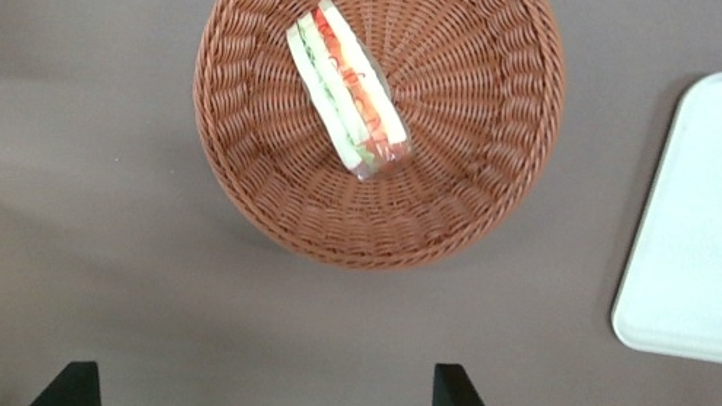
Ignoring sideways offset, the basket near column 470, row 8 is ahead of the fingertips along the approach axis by 13.1 in.
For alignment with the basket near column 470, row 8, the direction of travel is right.
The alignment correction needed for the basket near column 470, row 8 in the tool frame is 5.7 in to the right and 5.9 in up.
